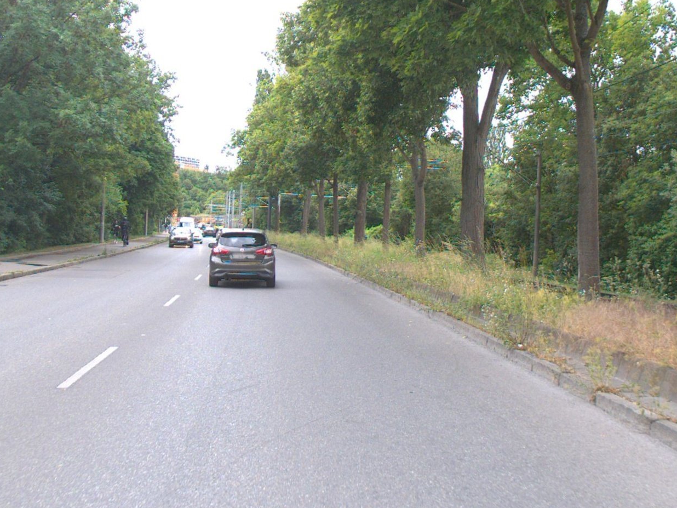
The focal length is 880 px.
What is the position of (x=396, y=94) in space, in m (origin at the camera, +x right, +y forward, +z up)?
(1.53, 23.36, 4.02)

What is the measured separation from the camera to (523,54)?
19.5 metres

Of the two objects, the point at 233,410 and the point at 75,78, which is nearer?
the point at 233,410

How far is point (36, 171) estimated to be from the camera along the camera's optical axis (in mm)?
38055

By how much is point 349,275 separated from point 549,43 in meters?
13.5

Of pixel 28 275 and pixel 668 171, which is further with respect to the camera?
pixel 668 171

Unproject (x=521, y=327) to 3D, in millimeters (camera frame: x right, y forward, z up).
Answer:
(2320, 11278, -885)

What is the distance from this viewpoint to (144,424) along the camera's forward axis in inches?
269

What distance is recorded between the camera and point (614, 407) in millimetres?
7869

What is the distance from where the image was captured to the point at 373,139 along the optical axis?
75.8 ft

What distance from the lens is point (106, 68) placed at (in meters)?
40.6

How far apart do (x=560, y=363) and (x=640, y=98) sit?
134 feet

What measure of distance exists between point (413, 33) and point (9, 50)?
2345 cm

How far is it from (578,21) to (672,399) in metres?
10.9

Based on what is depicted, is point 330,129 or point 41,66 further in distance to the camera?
point 41,66

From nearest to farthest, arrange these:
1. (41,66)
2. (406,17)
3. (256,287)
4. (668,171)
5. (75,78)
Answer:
(406,17), (256,287), (41,66), (75,78), (668,171)

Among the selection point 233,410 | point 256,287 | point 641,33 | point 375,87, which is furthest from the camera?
point 641,33

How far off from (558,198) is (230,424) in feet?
155

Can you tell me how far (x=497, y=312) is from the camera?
13.5 m

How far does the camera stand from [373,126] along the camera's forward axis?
22.9 metres

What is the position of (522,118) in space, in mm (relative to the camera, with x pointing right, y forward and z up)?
(11917, 57421, 8375)

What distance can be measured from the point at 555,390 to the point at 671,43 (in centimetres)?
4452

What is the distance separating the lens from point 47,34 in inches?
1329
